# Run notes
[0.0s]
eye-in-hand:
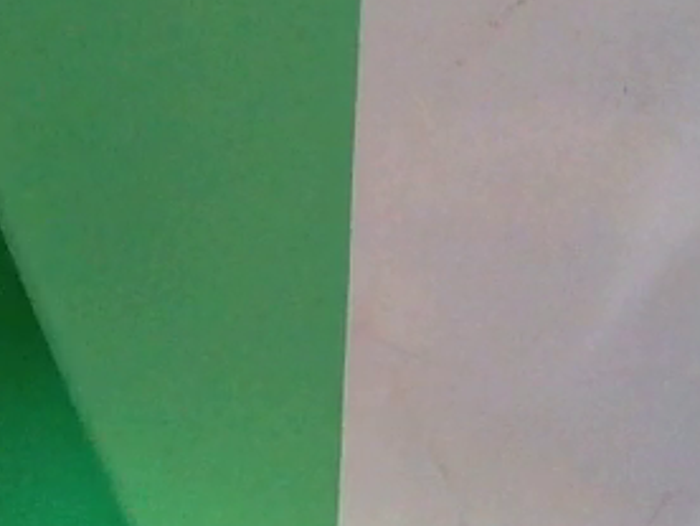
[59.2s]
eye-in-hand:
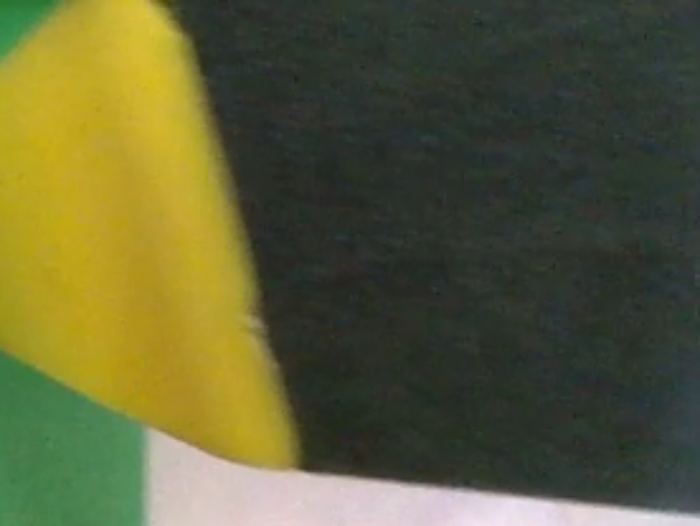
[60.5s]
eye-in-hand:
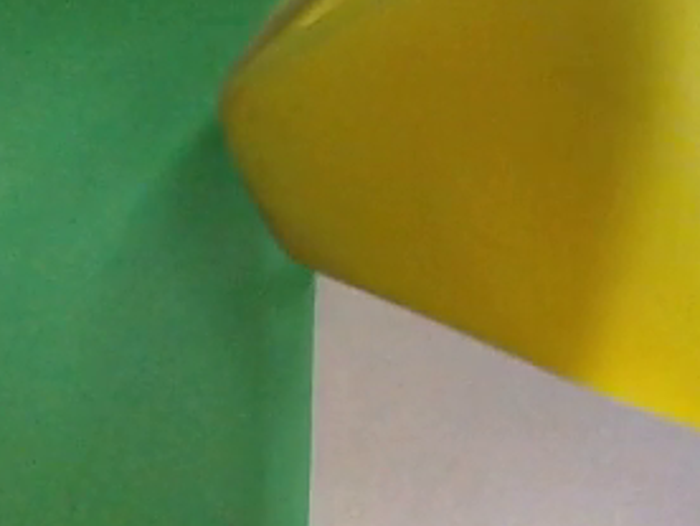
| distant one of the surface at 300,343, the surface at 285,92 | the surface at 300,343 |
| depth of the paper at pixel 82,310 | 8.2 centimeters |
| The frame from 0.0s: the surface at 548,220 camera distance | 21.9 centimeters |
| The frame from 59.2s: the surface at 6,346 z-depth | 7.9 centimeters |
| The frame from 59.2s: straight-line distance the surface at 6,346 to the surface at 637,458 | 4.8 centimeters |
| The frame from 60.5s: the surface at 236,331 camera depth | 9.3 centimeters |
